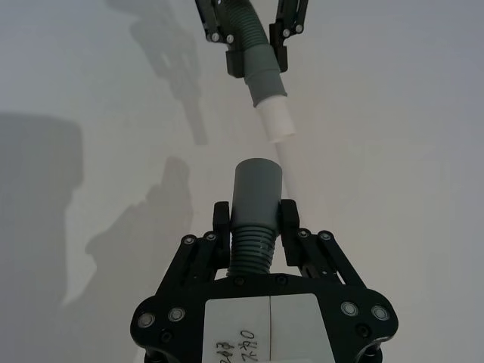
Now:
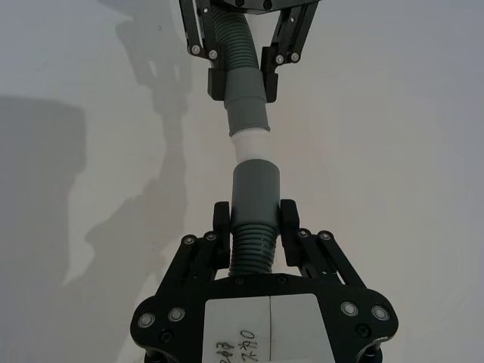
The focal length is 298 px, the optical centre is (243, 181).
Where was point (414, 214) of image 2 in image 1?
[414, 157]
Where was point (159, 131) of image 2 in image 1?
[180, 125]
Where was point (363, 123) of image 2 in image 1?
[354, 83]
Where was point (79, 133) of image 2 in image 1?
[121, 139]
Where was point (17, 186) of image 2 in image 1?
[88, 189]
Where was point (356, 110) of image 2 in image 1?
[346, 72]
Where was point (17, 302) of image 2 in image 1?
[110, 278]
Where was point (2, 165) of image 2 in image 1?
[74, 175]
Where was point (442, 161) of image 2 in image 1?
[432, 104]
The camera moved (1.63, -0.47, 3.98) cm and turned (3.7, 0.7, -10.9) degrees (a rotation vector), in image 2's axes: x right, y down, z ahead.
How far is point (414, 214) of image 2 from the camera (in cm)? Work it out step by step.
Match in image 1: (414, 157)
Lens distortion: small
With the camera's turn undone = (414, 157) rotated by (-3.7, -0.7, 10.9) degrees = (409, 208)
Disparity in y = 208 - 214 = -6 px, too small to triangulate
Depth by eye ≈ 39.3 cm
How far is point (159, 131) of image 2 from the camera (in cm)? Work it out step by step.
Match in image 1: (180, 125)
Lens distortion: small
With the camera's turn undone = (180, 125) rotated by (-3.7, -0.7, 10.9) degrees = (187, 133)
Disparity in x = 187 - 159 = 28 px
Pixels from centre = 187 - 243 = -56 px
Depth = (focal length * move right - pixels from centre * move ahead) / disparity = (298 * 1.63 - (-56) * 3.98) / 28 = (485.74 - (-222.88)) / 28 = 708.62 / 28 = 25.3 cm
